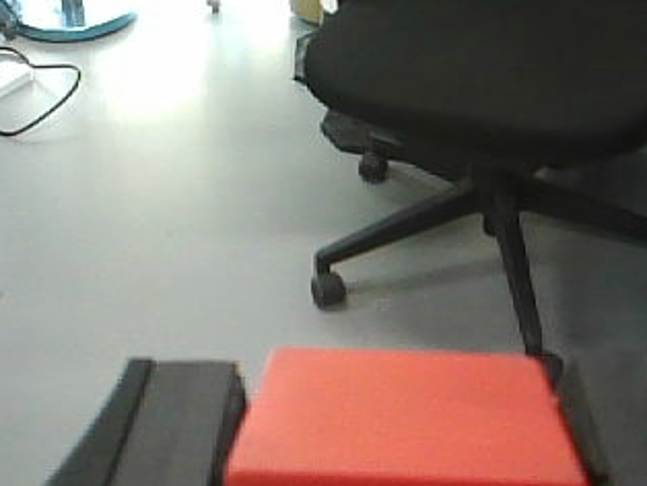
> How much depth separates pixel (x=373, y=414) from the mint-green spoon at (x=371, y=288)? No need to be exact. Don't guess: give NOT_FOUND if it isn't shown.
NOT_FOUND
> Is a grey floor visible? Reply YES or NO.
YES
